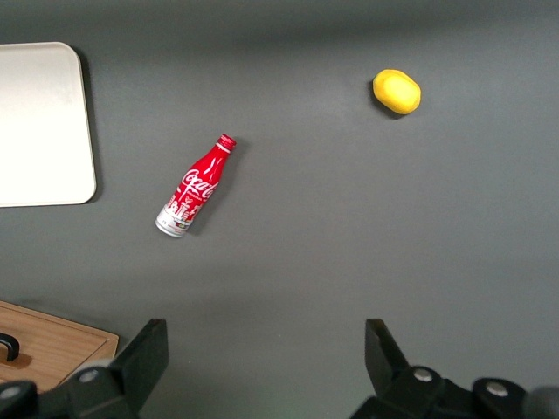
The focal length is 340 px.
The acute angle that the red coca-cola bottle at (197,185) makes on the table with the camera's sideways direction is 53°.
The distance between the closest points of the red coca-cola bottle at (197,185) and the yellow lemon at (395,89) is 23.4 centimetres.
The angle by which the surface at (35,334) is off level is 90°.
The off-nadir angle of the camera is 8°.
